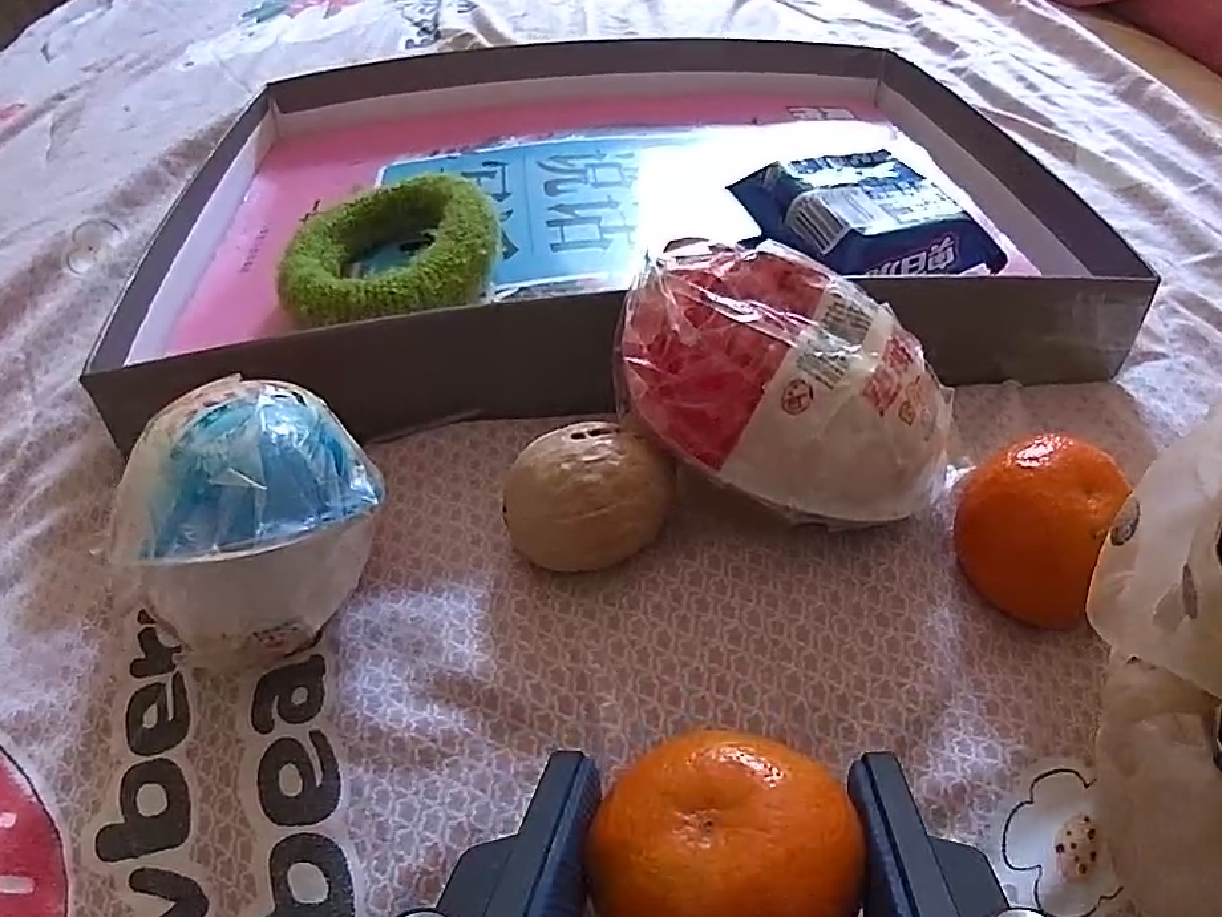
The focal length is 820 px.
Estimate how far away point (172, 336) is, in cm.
20.0
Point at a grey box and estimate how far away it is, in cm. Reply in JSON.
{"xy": [1063, 315], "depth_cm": 21.4}
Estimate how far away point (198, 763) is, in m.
0.127
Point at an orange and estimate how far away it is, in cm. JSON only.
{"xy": [725, 880], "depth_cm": 9.5}
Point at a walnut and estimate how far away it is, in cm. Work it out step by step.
Position in the image: (589, 499)
Edges: (502, 511), (676, 482)
Size in the image = √((676 - 502)² + (511 - 482)²) = 176 px
Real size ≈ 3.4 cm
Depth = focal length × real size / size in the image = 820 × 3.4 / 176 = 15.8 cm
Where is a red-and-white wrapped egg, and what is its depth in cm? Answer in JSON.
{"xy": [783, 387], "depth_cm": 14.4}
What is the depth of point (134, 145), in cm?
29.3
